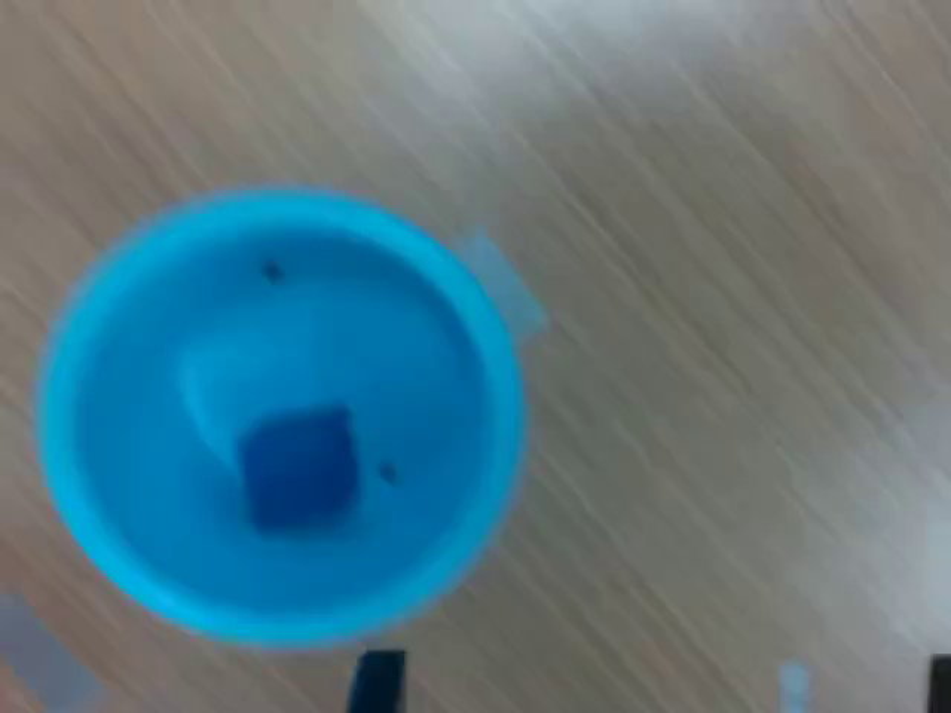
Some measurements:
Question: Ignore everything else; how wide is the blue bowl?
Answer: ~9.9 centimeters

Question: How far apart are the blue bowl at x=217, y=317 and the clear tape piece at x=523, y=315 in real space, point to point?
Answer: ~8.4 centimeters

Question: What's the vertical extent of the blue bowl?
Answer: ~7.7 centimeters

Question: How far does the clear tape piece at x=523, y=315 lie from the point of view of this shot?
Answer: ~25.9 centimeters

